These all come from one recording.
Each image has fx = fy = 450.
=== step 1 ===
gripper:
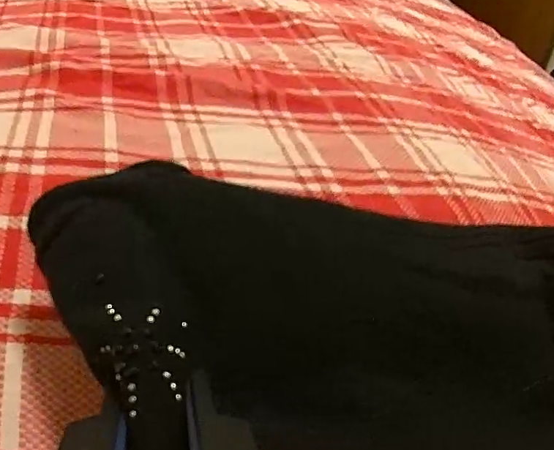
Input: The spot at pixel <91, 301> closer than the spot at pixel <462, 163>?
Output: yes
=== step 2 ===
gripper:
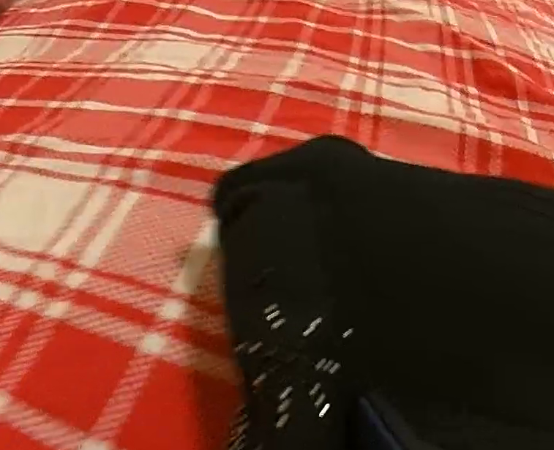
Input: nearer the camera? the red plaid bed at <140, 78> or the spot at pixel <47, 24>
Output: the red plaid bed at <140, 78>
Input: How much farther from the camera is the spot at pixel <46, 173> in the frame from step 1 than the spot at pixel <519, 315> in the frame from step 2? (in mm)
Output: 94 mm
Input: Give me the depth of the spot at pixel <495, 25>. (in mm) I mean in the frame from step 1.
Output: approx. 2386 mm
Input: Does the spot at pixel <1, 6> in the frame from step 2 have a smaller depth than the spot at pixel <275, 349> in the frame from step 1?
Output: no
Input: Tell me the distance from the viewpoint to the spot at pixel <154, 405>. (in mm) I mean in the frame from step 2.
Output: approx. 124 mm
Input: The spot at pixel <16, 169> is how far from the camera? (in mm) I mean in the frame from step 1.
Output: approx. 204 mm
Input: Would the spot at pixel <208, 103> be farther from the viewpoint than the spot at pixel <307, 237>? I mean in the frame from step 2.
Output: yes
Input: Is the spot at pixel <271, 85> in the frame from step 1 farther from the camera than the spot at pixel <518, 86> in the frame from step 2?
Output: yes
